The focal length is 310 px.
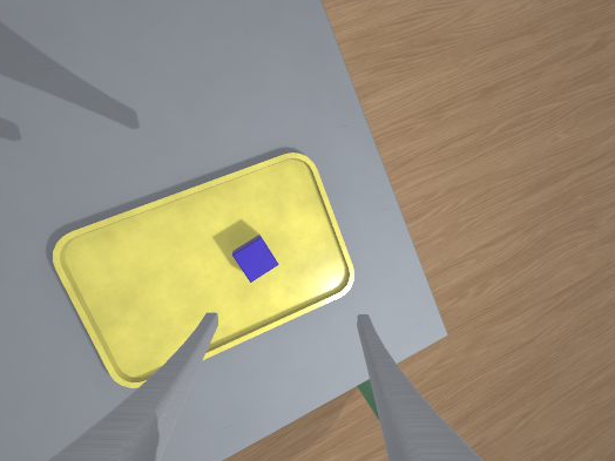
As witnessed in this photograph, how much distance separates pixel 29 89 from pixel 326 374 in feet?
1.570

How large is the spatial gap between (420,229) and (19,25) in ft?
3.759

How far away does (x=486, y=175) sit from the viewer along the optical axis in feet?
4.030

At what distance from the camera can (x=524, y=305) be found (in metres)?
1.304

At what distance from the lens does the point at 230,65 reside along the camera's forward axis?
37.3 centimetres

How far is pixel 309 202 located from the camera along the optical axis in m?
0.399

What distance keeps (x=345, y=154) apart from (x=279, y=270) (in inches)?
6.77

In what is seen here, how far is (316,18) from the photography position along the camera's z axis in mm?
389

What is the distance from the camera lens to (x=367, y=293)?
427 millimetres

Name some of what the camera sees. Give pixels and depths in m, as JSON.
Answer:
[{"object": "cube", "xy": [255, 258], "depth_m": 0.352}, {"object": "tray", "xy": [191, 268], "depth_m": 0.376}]

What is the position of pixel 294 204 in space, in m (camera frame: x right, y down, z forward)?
(-0.017, -0.032, 0.395)

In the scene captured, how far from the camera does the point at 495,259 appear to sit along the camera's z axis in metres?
1.262

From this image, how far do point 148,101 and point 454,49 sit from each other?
3.961 feet

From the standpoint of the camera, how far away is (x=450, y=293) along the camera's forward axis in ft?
4.036

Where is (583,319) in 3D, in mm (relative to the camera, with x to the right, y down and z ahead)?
(1211, 393, 1373)
